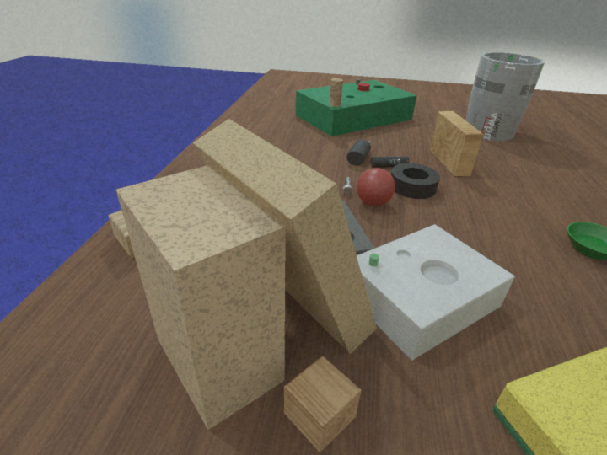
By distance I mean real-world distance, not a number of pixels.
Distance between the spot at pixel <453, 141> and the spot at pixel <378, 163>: 10.2 centimetres
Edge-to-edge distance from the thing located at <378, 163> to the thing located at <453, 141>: 5.2 centimetres
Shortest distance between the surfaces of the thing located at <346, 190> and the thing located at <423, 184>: 5.0 centimetres
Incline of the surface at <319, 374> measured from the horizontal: 0 degrees
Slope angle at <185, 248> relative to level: 0 degrees
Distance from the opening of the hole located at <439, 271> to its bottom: 0.6 centimetres
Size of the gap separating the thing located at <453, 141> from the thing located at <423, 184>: 4.2 centimetres
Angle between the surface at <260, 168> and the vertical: 68 degrees
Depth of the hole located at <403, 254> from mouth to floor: 0.3 centimetres
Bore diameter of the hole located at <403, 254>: 1.1 centimetres
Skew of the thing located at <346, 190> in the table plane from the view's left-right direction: 84 degrees
